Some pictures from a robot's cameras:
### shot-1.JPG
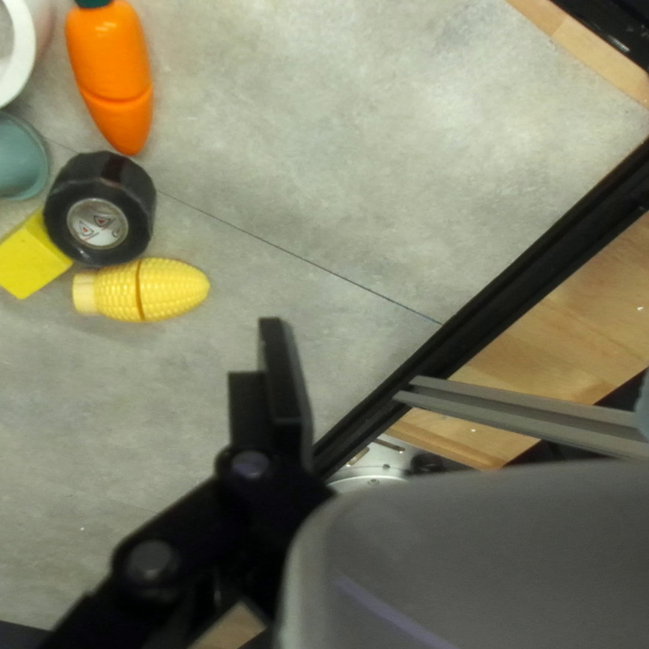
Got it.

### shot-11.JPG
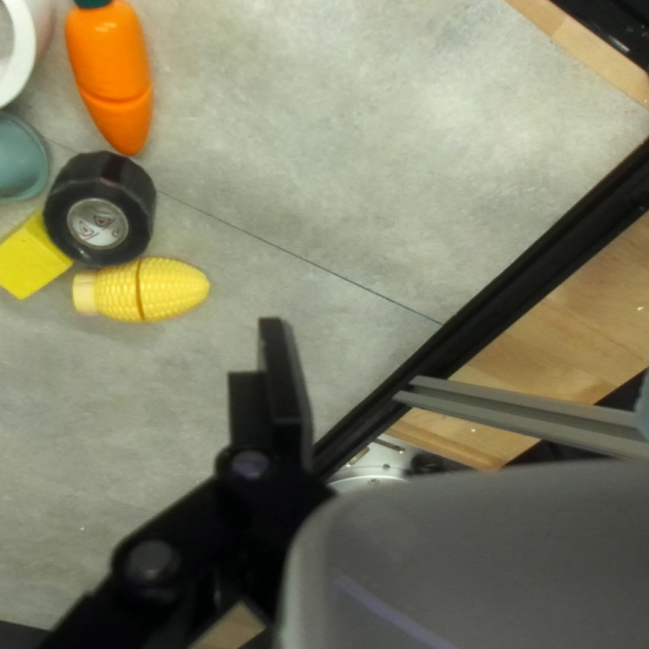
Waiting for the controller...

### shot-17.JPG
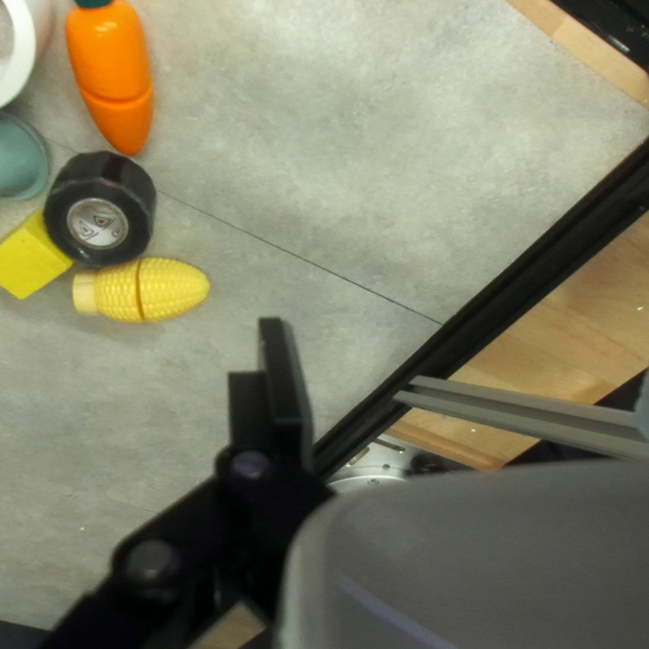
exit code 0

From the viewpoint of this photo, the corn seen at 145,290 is 36.7cm away.
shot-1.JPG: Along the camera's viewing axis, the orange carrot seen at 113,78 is 28.4cm out.
